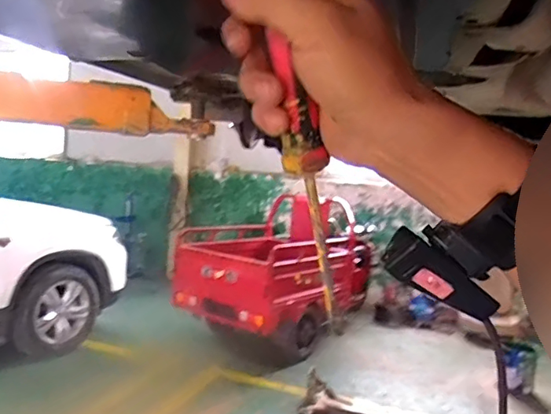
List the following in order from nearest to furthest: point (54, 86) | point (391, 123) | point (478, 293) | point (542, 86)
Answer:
point (391, 123), point (478, 293), point (542, 86), point (54, 86)

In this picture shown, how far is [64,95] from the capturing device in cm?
105.4

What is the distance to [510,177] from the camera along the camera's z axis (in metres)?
0.283

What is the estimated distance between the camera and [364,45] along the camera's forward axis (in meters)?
0.261

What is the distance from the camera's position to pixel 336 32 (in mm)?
259

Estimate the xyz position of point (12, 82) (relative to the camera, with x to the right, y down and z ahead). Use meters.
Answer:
(-0.529, -0.251, 1.024)

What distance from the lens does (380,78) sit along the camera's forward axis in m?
0.265

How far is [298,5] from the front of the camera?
0.259 m

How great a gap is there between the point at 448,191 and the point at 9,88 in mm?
993

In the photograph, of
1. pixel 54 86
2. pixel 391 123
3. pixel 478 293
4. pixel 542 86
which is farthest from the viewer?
pixel 54 86

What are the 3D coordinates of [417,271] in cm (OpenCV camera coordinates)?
(8.5, 3.9, 31.9)

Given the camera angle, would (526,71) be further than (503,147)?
Yes

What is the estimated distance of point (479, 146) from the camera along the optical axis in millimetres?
278

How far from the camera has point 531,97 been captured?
3.250ft

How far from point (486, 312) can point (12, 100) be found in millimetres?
1003

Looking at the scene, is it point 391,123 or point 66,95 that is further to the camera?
point 66,95

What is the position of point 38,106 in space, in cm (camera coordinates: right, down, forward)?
(-48.6, -20.6, 104.6)

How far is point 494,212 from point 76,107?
967 mm

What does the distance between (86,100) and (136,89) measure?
0.109 meters

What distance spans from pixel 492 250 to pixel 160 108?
3.124ft

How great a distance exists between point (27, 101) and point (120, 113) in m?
0.186

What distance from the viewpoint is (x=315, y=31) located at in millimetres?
258

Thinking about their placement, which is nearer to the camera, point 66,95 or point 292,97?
point 292,97
